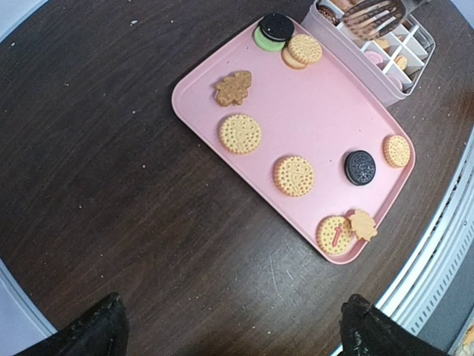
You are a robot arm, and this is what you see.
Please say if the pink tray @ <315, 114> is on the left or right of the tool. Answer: right
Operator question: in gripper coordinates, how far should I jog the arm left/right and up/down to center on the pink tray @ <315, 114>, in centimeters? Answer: right 10.4 cm / up 2.8 cm
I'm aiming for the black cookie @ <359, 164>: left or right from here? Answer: right
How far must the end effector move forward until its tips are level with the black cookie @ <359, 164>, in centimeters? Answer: 22.7 cm
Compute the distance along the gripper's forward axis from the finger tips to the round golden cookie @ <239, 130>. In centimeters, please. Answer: 22.9 cm
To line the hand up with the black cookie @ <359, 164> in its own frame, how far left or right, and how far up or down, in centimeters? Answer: right 16.0 cm / down 2.6 cm
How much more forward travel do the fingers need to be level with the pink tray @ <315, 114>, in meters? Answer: 0.265 m
